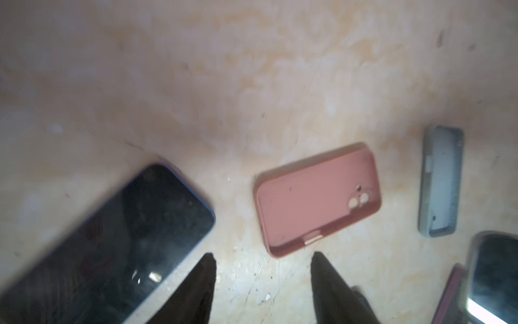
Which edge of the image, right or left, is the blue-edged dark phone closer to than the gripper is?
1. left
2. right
1
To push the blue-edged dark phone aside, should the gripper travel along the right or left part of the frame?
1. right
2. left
2
